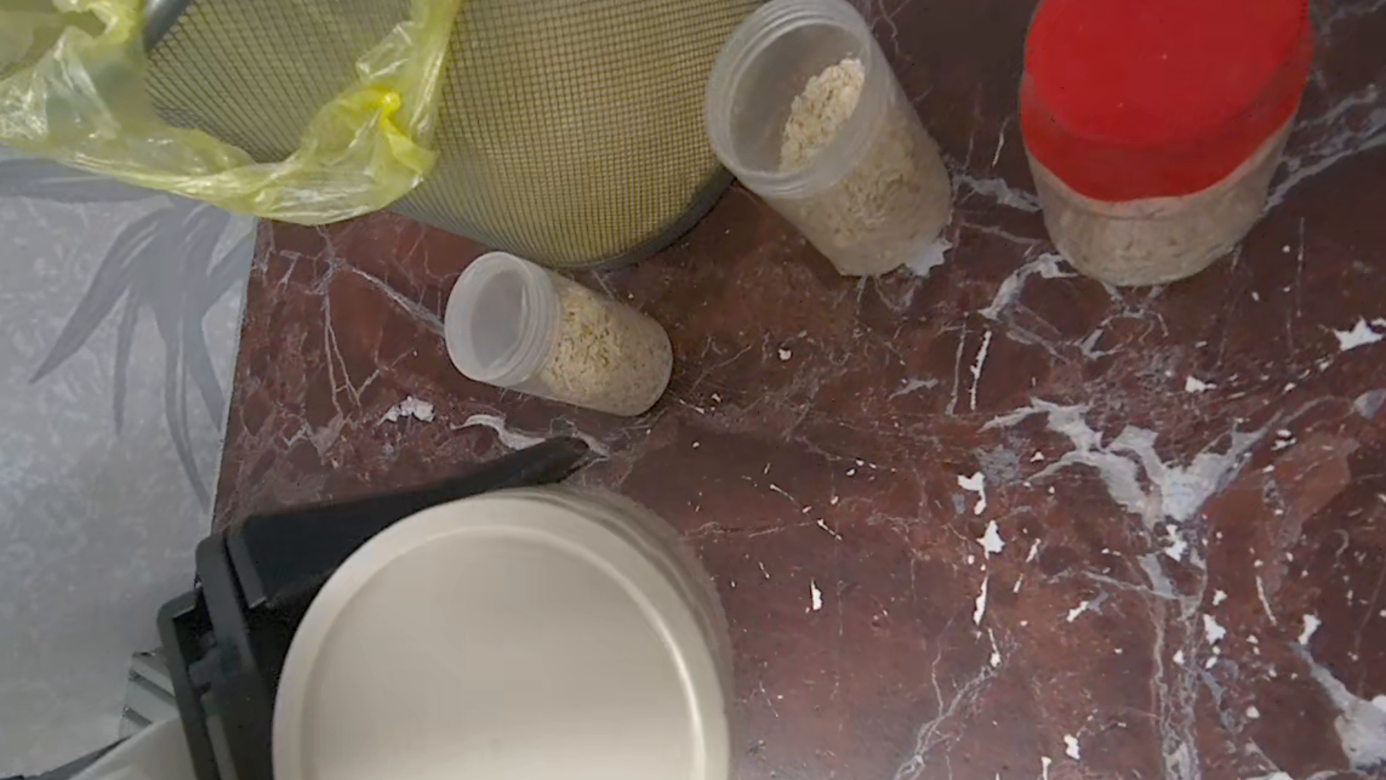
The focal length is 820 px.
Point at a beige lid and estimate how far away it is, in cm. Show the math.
Position in the image: (503, 757)
Edge pixels: (273, 749), (729, 743)
Size in pixels = √((729 − 273)² + (749 − 743)²) = 456 px
Physical size ≈ 7.8 cm
Depth = focal length × physical size ÷ size in pixels = 820 × 7.8 ÷ 456 = 14.0 cm
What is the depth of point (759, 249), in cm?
42.8
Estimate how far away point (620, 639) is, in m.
0.139
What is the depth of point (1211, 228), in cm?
27.1
